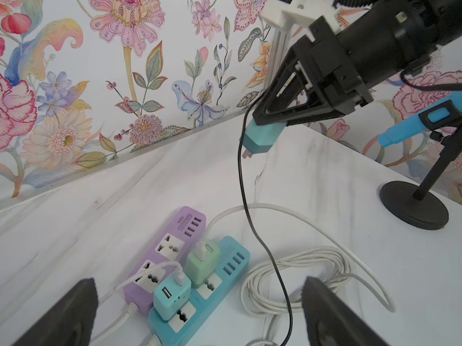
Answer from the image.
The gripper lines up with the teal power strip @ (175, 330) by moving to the left.
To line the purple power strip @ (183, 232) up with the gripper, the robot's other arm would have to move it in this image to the right.
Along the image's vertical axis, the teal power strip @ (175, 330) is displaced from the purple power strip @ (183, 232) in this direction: down.
